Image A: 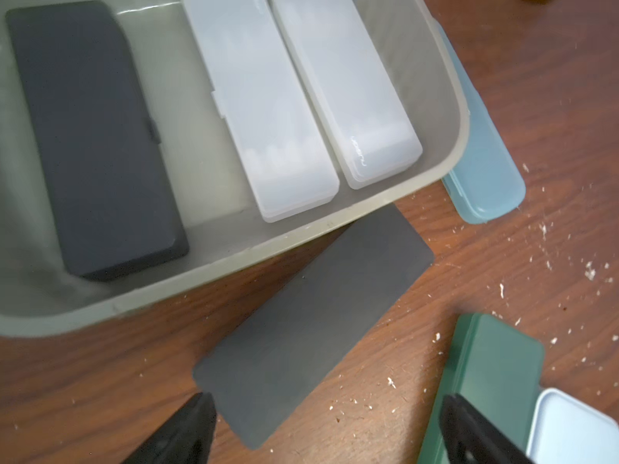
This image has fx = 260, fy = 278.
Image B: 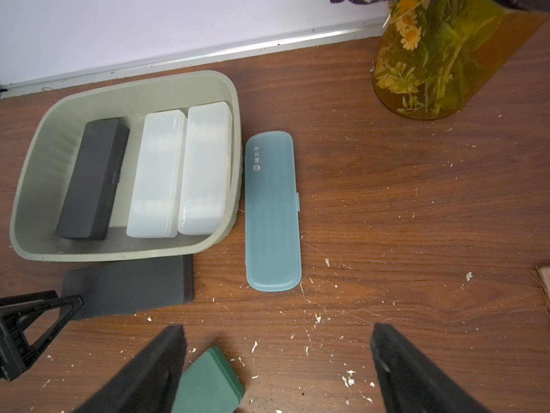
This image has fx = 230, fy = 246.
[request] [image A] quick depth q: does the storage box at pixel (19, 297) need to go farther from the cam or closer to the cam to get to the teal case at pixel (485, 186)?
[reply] Farther
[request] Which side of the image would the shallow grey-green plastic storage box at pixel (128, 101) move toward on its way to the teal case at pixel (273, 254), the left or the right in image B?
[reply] Right
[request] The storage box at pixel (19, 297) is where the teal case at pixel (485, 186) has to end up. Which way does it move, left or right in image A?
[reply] Left
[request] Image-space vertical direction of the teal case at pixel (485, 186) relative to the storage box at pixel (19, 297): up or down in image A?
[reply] Up
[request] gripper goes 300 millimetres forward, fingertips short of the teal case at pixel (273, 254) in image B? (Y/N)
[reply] N
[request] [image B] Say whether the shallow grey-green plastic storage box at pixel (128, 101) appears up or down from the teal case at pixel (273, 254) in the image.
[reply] Up
